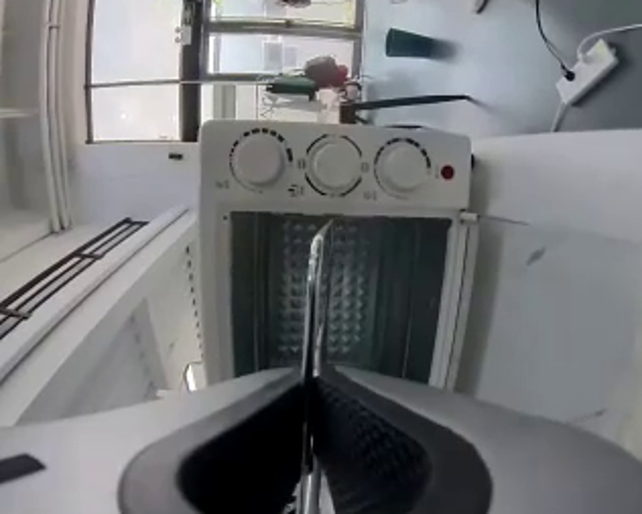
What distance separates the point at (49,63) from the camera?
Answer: 292.5 cm
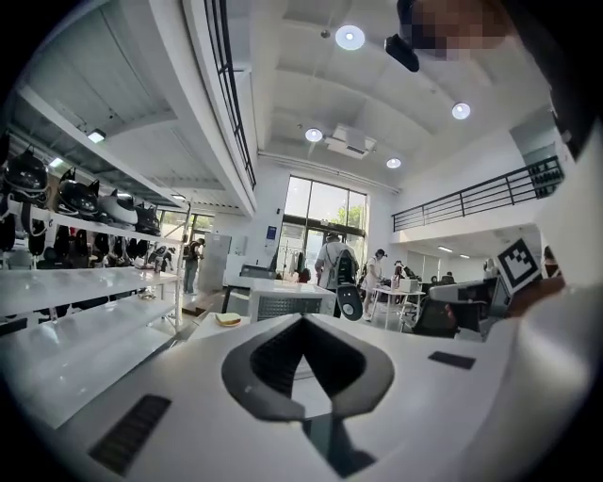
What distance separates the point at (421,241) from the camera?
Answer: 397.2 cm
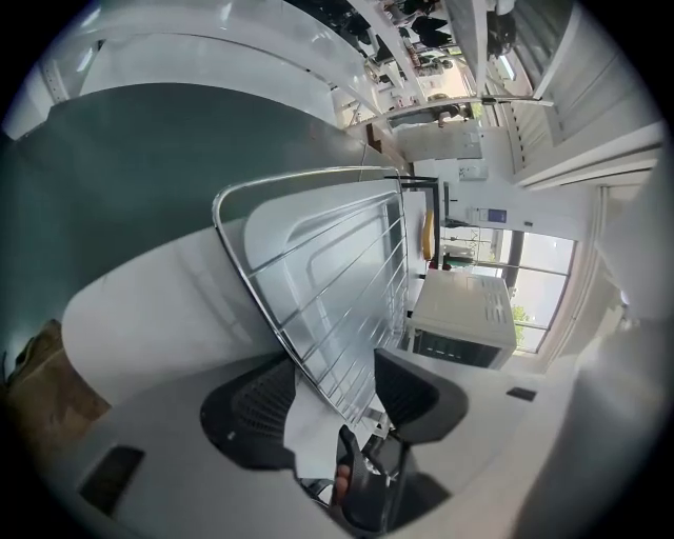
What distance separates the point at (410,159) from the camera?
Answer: 301.7 cm
